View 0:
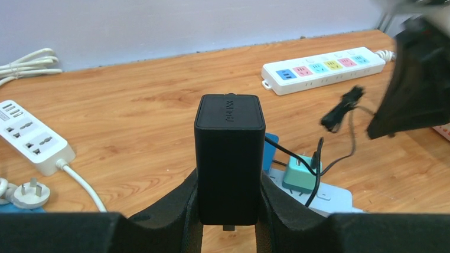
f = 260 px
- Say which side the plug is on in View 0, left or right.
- left
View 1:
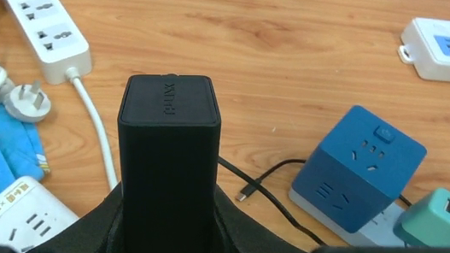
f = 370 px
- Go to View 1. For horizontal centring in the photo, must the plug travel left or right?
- right
